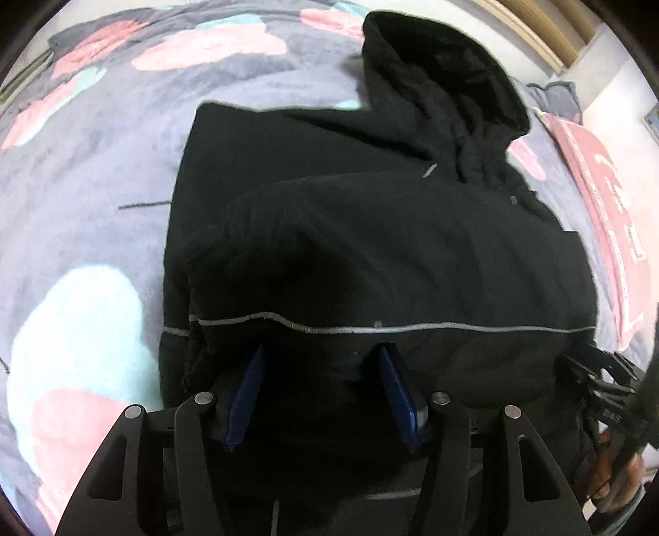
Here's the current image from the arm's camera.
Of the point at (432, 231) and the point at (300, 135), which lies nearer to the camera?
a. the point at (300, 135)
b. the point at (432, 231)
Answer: b
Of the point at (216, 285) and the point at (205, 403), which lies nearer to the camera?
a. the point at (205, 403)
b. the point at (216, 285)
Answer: a
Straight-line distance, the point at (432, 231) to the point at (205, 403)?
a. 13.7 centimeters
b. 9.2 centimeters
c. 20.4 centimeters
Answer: a
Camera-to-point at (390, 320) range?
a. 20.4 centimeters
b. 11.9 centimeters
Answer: b
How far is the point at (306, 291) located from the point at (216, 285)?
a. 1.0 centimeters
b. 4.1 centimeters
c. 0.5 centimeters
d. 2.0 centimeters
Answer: b
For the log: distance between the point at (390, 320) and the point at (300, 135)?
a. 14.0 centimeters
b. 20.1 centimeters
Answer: a
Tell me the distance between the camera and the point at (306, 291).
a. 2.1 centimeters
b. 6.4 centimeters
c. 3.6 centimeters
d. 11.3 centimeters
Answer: d
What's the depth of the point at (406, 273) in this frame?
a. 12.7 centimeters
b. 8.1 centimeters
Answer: a
